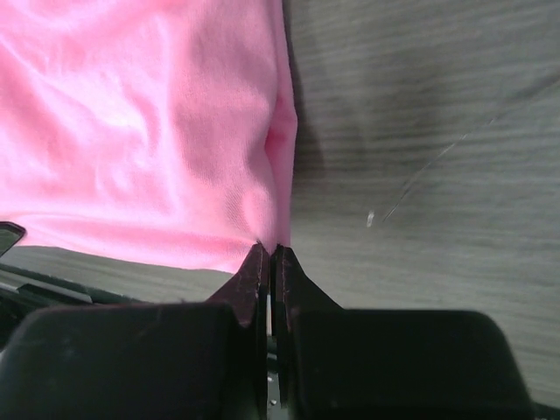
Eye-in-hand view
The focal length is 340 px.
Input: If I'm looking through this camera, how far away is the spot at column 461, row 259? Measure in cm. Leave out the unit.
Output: 14.8
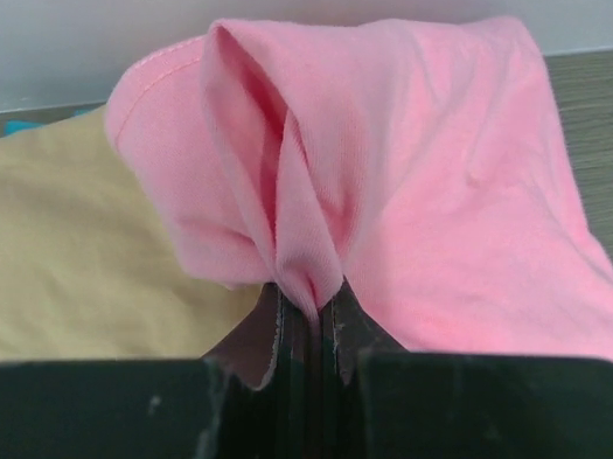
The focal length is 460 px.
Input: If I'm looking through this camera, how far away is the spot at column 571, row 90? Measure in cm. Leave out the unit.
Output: 29.7
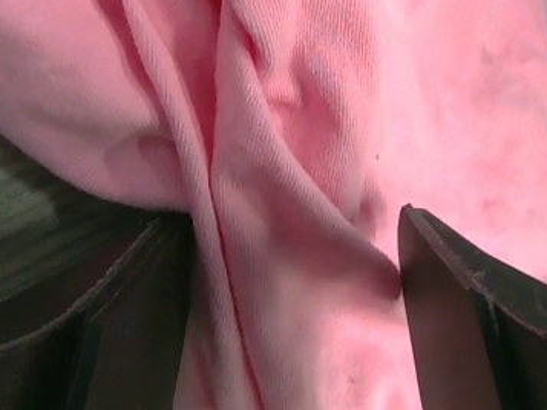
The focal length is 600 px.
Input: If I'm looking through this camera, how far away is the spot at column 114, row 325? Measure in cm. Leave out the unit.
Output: 9.0
